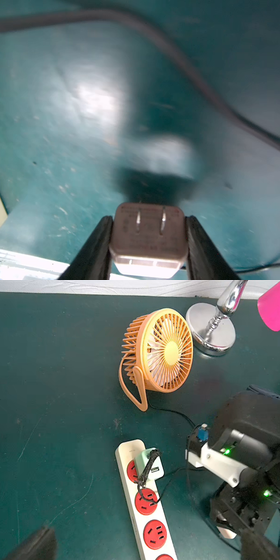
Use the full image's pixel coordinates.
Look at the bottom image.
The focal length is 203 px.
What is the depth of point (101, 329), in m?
0.430
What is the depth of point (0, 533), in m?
0.264
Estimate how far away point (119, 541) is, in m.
0.302
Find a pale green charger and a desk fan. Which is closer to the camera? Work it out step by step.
Pale green charger: pixel (157, 473), depth: about 27.6 cm
Desk fan: pixel (159, 352), depth: about 33.2 cm
Depths: 27.6 < 33.2
Closer: pale green charger
